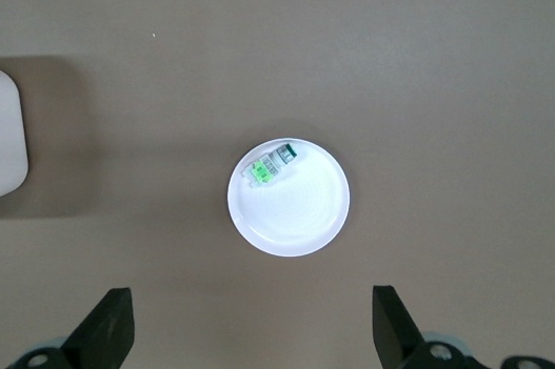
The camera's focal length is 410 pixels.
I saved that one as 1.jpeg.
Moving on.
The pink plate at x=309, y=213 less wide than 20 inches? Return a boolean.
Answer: true
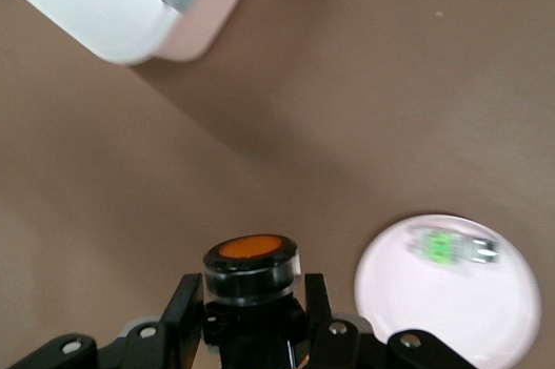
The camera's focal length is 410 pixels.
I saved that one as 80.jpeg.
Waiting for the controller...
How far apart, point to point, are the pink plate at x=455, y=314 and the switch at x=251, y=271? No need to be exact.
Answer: Straight line: 16 inches.
